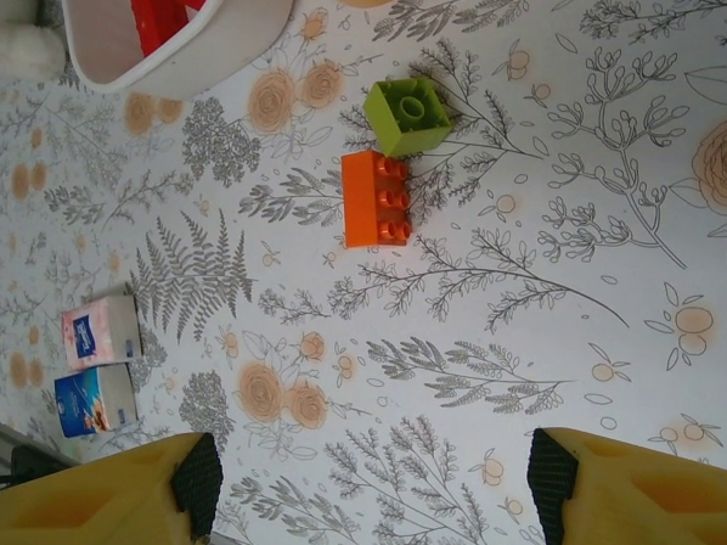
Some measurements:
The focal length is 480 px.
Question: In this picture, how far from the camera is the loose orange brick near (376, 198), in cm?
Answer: 23.7 cm

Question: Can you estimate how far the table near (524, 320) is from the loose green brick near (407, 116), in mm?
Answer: 114 mm

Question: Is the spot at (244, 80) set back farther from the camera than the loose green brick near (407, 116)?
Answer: yes

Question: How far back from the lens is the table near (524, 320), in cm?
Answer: 22.9 cm

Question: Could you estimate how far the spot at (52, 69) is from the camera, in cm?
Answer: 44.1 cm

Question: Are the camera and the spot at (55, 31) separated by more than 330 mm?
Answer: yes

